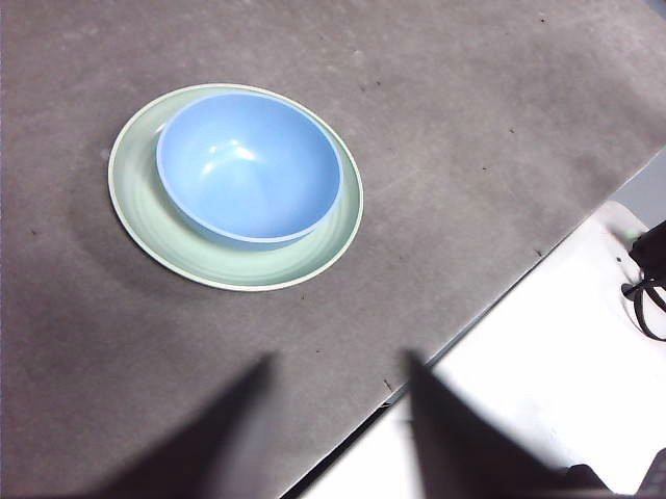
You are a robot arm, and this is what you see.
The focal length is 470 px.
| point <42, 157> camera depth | 37 cm |
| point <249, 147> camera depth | 42 cm |
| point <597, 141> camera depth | 60 cm |
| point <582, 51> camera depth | 70 cm |
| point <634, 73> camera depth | 72 cm |
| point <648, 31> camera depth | 81 cm |
